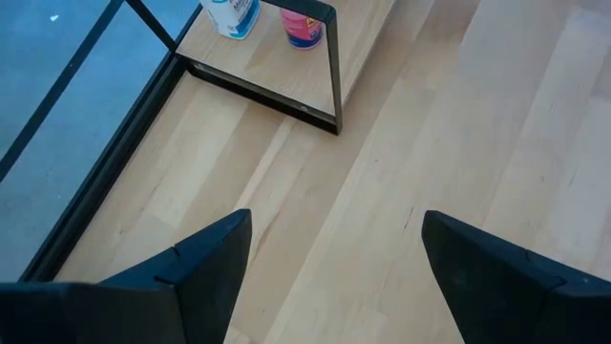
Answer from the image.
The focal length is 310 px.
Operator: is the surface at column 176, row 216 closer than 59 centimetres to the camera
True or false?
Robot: True
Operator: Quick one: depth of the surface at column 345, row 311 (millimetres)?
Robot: Approximately 297 millimetres
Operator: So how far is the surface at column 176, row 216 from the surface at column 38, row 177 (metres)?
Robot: Approximately 1.260 metres
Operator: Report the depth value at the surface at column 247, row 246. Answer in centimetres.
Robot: Approximately 10.6 centimetres
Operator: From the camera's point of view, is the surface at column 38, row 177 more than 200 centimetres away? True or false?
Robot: False
